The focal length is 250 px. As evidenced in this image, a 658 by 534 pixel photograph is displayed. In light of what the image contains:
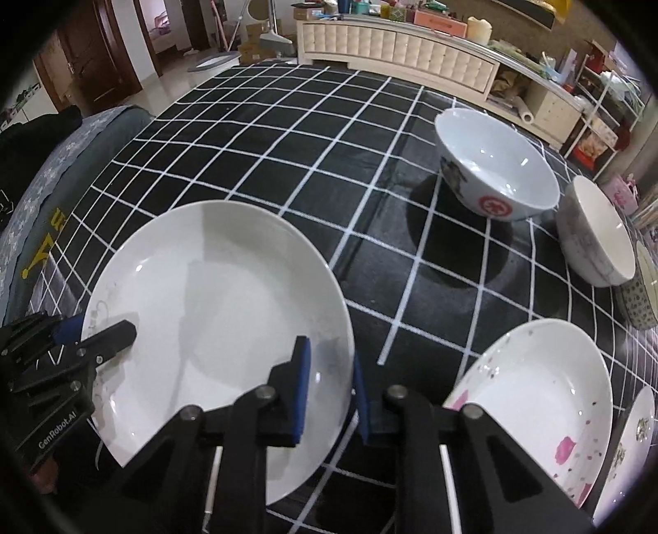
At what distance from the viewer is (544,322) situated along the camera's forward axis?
0.104 meters

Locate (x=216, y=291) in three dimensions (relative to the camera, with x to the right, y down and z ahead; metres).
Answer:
(-0.069, 0.007, 0.143)

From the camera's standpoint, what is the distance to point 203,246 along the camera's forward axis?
14.8 cm

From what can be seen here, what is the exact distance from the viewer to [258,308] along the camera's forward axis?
139mm

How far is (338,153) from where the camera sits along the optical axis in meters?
0.202

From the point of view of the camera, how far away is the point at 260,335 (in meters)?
0.133

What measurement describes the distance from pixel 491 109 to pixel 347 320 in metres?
1.588

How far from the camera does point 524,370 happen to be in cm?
11.6

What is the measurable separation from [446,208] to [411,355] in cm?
11.8

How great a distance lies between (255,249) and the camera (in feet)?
0.472

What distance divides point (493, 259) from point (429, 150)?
0.121 meters

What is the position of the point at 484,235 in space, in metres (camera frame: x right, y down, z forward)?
(0.121, -0.034, 0.169)

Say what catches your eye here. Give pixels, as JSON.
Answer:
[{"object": "pink-speckled plate", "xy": [535, 394]}, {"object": "grey-white bowl", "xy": [596, 234]}, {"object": "patterned bowl", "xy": [642, 288]}, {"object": "flowered plate", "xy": [633, 444]}]

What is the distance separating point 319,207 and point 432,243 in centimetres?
8.4

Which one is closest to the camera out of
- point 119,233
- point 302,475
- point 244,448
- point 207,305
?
point 244,448

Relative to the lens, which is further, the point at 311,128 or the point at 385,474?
the point at 311,128

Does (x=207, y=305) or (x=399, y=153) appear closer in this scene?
(x=207, y=305)

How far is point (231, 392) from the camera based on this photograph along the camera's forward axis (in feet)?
0.400
